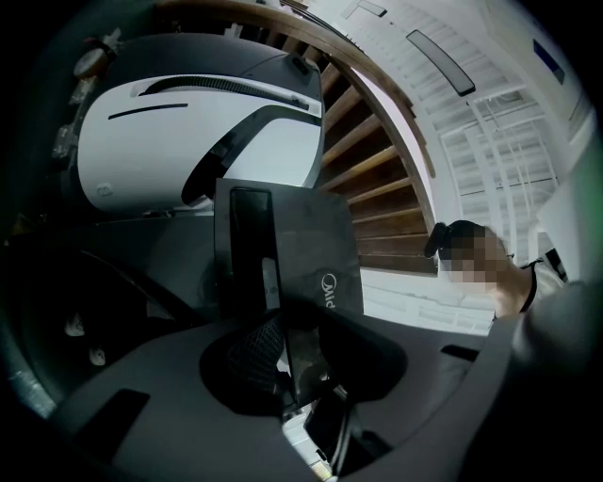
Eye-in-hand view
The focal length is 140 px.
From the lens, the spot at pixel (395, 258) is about 172.5 centimetres away.
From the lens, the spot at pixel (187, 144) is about 27.0 centimetres away.
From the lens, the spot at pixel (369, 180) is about 135.4 centimetres away.
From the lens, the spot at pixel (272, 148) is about 40.9 centimetres away.
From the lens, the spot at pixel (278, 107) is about 37.2 centimetres away.
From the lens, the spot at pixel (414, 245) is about 139.5 centimetres away.
